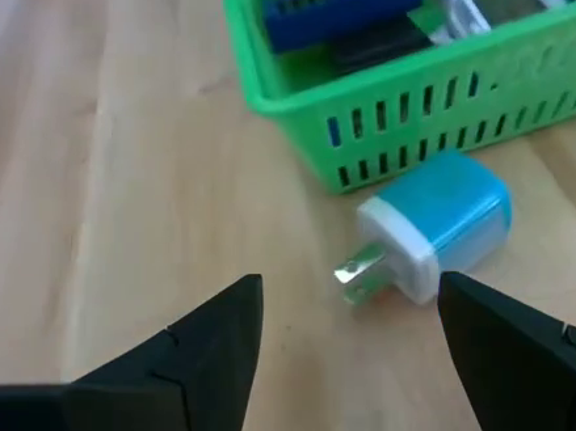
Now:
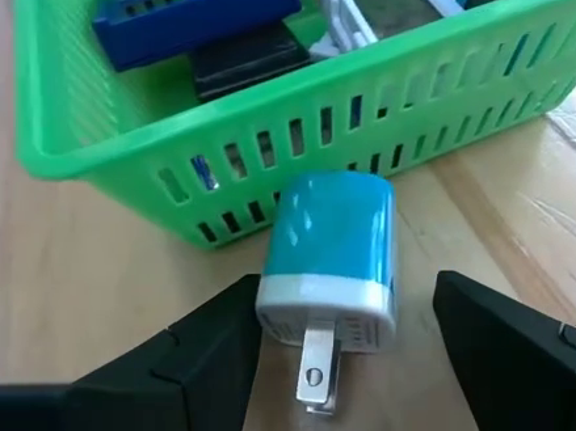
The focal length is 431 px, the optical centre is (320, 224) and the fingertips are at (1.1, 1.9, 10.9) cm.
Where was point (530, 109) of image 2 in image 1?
out of view
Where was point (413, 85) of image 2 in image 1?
[522, 64]
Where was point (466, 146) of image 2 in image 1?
[563, 120]
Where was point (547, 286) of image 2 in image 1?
out of view
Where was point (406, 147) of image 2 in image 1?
[509, 117]
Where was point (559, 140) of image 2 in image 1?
out of view
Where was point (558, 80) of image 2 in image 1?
out of view
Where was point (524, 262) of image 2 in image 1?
out of view
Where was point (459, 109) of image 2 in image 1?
[559, 86]
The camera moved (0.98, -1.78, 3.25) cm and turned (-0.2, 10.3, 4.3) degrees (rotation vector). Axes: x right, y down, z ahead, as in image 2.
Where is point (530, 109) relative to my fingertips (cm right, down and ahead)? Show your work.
In image 1: out of view, so can't triangulate
Depth by eye ≈ 12.5 cm
Right of the camera = (x - centre x) · depth / focal length = (530 - 320) · 12.5 / 431 = 6.1 cm
Down from the camera = (y - centre y) · depth / focal length = (109 - 224) · 12.5 / 431 = -3.3 cm
Offset = (right, down, depth) - fingertips = (6.1, -3.3, 12.5) - (1.1, 1.9, 10.9) = (5.0, -5.2, 1.6) cm
If I closed now, would that point be between the fingertips? no
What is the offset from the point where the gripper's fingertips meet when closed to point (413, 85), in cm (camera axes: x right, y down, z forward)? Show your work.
In image 1: (522, 64)
Lens distortion: small, but the parallax is too slight for a reliable depth
Depth by eye ≈ 9.1 cm
Right of the camera = (x - centre x) · depth / focal length = (413 - 320) · 9.1 / 431 = 2.0 cm
Down from the camera = (y - centre y) · depth / focal length = (85 - 224) · 9.1 / 431 = -2.9 cm
Offset = (right, down, depth) - fingertips = (2.0, -2.9, 9.1) - (1.1, 1.9, 10.9) = (0.9, -4.8, -1.8) cm
If I closed now, would that point be between the fingertips? no
